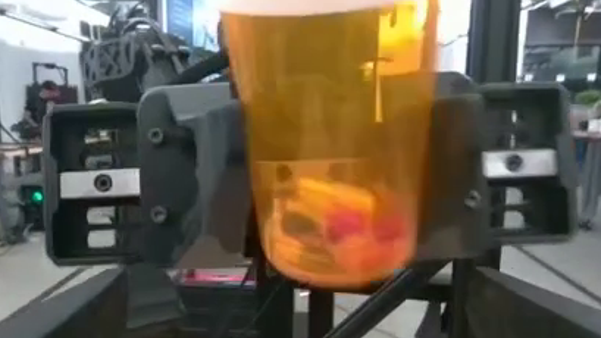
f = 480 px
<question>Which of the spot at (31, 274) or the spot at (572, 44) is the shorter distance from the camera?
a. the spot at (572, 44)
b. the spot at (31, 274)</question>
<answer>b</answer>
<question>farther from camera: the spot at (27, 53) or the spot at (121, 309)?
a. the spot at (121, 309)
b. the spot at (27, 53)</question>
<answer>b</answer>
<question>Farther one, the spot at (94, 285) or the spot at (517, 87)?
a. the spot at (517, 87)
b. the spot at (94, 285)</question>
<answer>a</answer>
